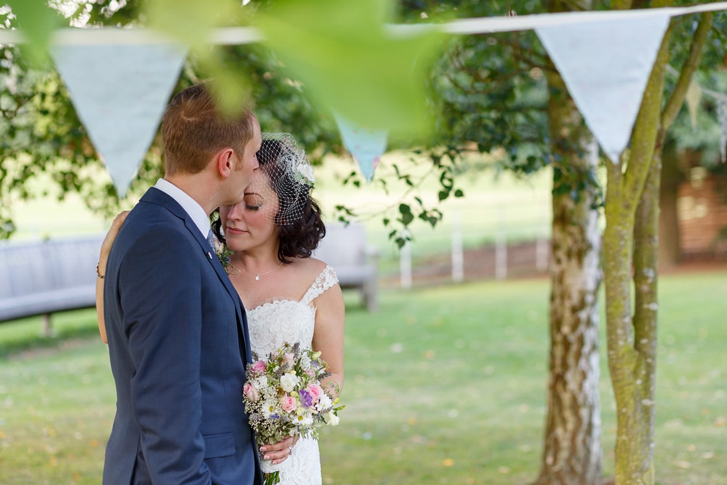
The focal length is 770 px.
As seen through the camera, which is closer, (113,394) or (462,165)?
(113,394)

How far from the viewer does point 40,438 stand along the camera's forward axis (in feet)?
21.2

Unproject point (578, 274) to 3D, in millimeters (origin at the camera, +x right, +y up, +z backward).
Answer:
(1276, -188, -4590)

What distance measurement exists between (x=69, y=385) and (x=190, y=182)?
293 inches

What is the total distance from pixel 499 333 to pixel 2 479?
7292 mm

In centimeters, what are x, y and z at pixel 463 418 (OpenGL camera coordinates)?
(92, -163, -716)

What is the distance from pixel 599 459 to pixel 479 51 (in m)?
2.74

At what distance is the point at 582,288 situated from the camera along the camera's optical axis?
459cm

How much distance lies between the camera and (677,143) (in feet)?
43.8

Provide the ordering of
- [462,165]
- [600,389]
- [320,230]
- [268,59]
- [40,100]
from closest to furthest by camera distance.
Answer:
[268,59]
[320,230]
[40,100]
[600,389]
[462,165]

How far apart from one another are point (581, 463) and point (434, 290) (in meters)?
10.9

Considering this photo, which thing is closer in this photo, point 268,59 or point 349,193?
point 268,59

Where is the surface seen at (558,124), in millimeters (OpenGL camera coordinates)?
(1132, 681, -4479)

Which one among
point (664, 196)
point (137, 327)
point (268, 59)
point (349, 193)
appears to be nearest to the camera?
point (268, 59)

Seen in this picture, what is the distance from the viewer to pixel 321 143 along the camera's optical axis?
571 cm

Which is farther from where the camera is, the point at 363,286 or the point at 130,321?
the point at 363,286

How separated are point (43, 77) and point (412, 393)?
492 centimetres

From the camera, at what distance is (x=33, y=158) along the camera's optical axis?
5158 mm

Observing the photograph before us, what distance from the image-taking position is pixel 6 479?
17.4 ft

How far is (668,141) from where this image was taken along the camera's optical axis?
501 inches

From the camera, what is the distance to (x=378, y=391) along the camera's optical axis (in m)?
8.24

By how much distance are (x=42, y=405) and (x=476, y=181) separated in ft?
32.4

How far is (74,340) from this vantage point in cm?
1133
